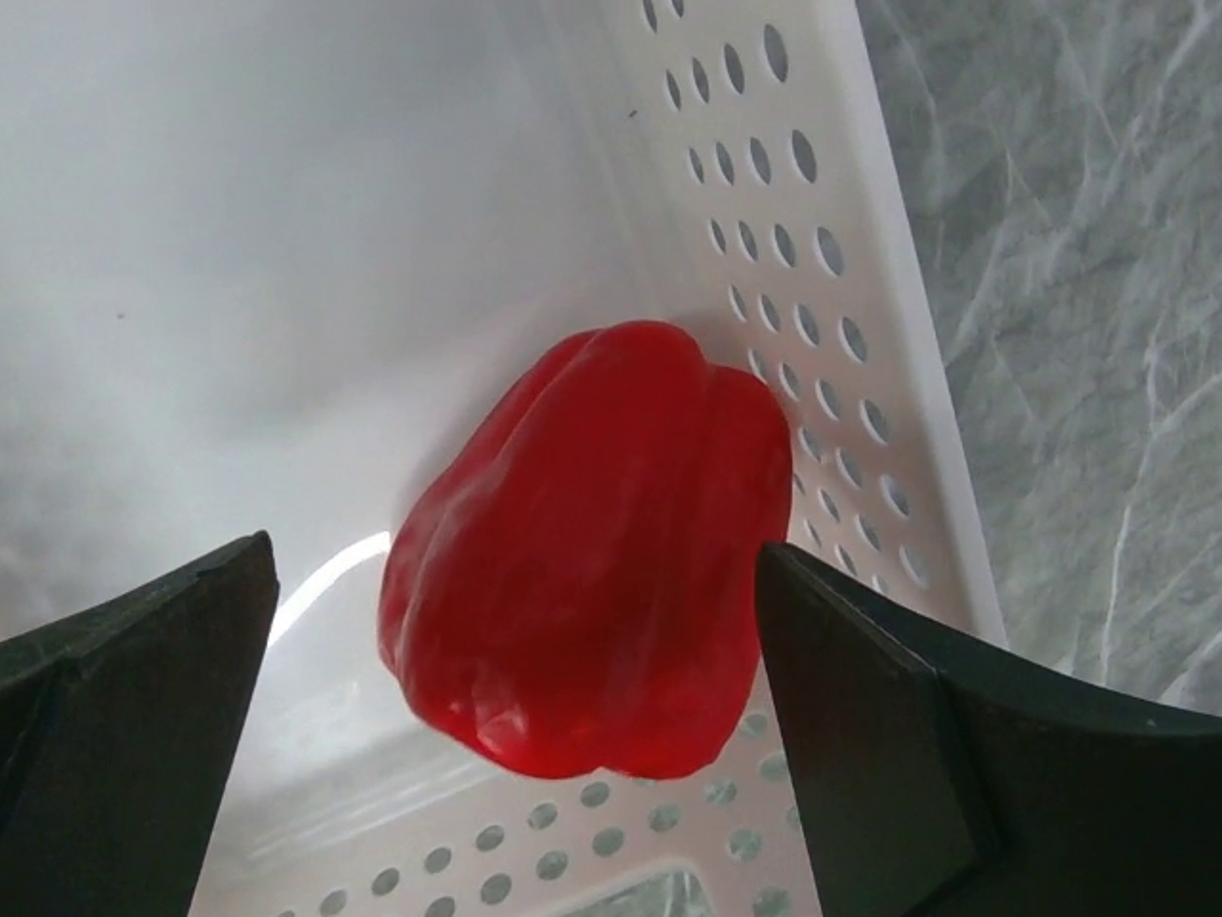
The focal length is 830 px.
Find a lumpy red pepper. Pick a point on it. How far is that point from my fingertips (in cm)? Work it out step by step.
Where the fingertips would meet: at (515, 559), depth ≈ 14.9 cm
Lumpy red pepper: at (569, 625), depth ≈ 13.7 cm
Forward = object depth - fingertip depth = 13.7 - 14.9 = -1.2 cm
Right of the fingertips ≈ 0.9 cm
Down from the fingertips ≈ 1.0 cm
Straight-line distance = sqrt(forward^2 + right^2 + down^2) = sqrt((-1.2)^2 + 0.9^2 + 1.0^2) = 1.8 cm
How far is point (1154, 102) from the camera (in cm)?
19.8
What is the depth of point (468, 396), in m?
0.20
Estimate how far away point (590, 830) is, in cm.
20.0
